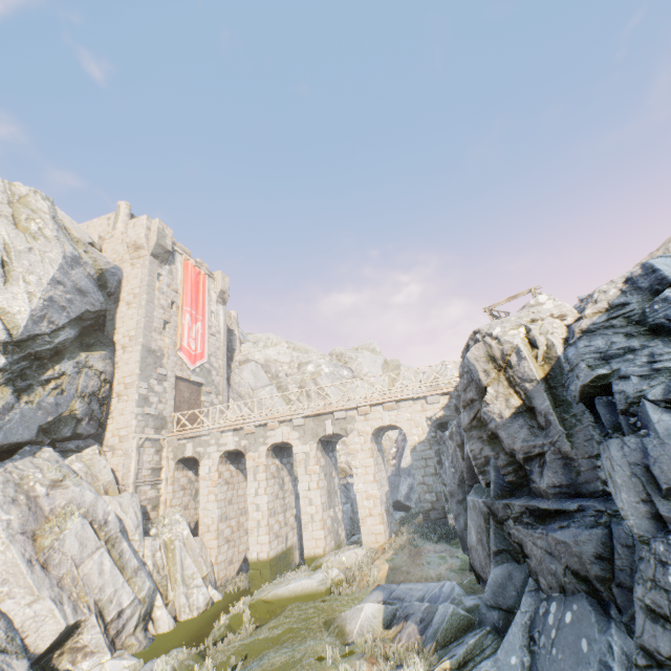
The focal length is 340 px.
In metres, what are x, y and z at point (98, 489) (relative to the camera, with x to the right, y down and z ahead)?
(-11.28, 7.30, 15.94)

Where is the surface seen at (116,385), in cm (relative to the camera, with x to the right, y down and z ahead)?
(-1299, 296, 1994)

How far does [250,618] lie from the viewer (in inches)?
443

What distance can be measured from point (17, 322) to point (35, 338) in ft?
3.91

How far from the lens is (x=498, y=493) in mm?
8758

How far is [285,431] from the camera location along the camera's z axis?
18.8 metres

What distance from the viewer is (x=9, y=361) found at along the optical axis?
13188 millimetres

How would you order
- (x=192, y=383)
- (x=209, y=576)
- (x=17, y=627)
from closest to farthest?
(x=17, y=627) → (x=209, y=576) → (x=192, y=383)

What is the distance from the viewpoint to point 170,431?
2116cm

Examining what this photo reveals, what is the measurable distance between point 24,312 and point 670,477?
1985 centimetres

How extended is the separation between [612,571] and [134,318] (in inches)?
941

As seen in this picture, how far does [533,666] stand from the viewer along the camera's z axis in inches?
247

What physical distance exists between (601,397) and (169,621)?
17.7m

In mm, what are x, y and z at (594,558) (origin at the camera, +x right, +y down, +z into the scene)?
(4511, 3873, 5832)

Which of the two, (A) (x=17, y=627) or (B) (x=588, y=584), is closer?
(B) (x=588, y=584)

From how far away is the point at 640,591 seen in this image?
15.5ft

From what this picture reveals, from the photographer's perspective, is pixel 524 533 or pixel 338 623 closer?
pixel 524 533

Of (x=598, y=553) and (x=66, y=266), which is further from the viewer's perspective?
(x=66, y=266)

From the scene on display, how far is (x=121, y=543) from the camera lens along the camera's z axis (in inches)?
547

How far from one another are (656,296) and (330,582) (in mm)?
13003

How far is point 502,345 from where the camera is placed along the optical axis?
8.63m

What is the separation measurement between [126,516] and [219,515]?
465 cm

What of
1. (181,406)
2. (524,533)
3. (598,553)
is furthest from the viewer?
(181,406)
